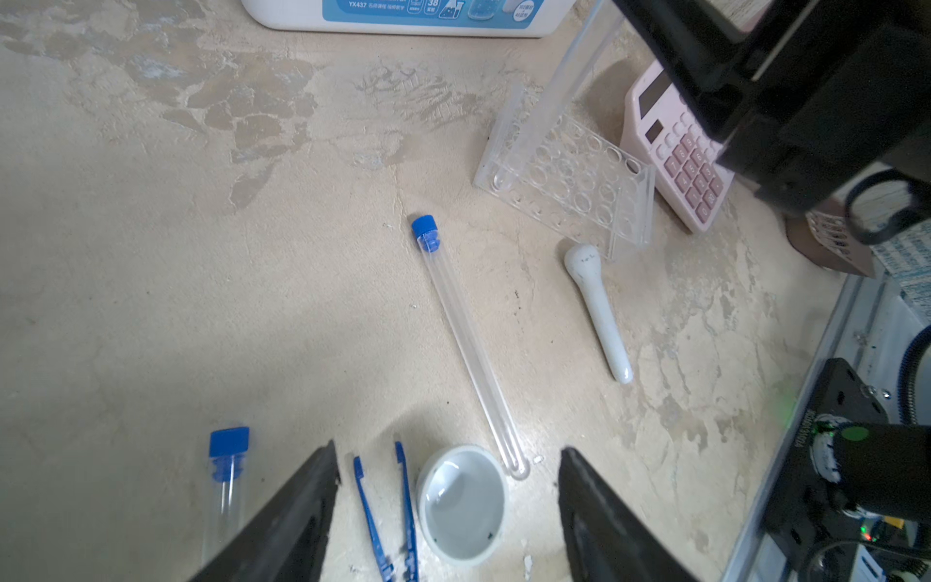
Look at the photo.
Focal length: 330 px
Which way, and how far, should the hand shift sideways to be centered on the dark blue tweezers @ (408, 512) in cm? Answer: 1.9 left
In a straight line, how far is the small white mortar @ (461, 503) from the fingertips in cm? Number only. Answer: 10.4
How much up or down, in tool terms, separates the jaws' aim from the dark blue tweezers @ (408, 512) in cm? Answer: 9.1 down
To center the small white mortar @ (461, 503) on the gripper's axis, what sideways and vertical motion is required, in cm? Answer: 0.9 right; 9.3 down
